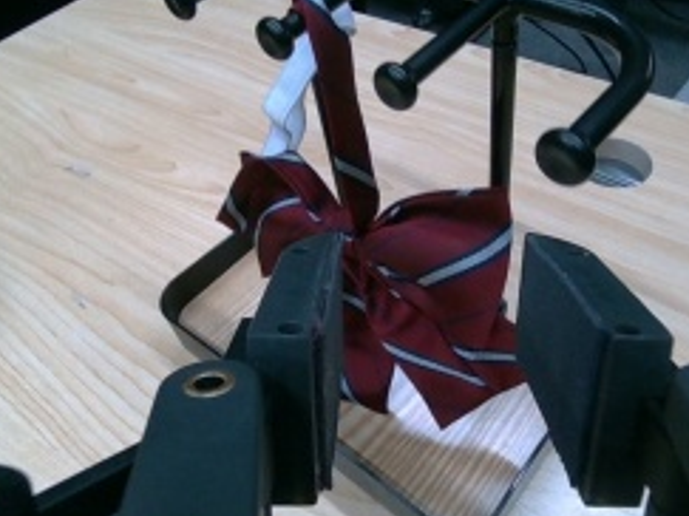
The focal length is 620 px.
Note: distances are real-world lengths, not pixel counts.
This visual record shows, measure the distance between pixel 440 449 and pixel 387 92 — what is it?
175 mm

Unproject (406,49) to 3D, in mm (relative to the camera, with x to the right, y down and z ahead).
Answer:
(53, -173, 510)

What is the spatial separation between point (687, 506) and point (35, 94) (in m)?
0.57

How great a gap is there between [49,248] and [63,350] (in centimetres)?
8.7

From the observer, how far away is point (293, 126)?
0.24 m

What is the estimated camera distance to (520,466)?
10.27 inches

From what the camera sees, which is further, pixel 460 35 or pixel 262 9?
pixel 262 9

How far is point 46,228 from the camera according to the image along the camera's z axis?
41.7 cm

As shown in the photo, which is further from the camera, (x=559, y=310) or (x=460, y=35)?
(x=460, y=35)

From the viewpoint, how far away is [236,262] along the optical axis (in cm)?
35.8

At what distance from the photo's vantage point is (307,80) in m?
0.22

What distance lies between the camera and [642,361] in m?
0.07

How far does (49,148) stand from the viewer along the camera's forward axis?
1.563ft

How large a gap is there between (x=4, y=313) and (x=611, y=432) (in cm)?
37.7

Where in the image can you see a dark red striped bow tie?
(406, 287)

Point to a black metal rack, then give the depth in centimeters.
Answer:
(506,80), 19.2 centimeters

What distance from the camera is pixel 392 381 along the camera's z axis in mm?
295

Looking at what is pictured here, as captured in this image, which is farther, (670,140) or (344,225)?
(670,140)

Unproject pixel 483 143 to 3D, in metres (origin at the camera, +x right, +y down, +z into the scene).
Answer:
(0.096, -0.079, 0.418)
